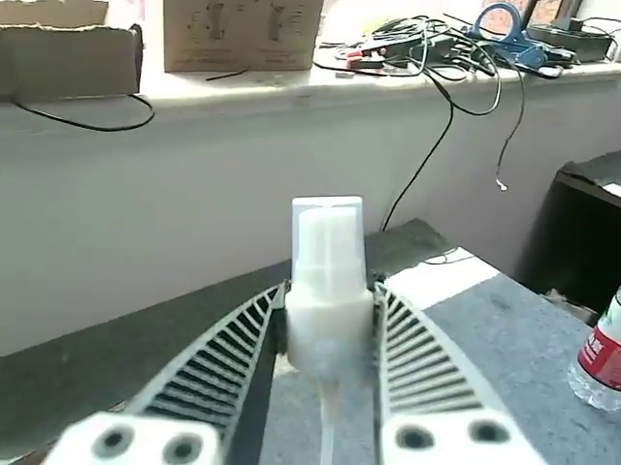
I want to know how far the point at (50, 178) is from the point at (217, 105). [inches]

6.7 in.

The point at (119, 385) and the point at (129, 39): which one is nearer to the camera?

The point at (129, 39).

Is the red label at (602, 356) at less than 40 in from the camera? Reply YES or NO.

YES.

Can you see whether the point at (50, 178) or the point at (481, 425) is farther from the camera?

The point at (50, 178).

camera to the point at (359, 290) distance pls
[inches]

4.9 in.

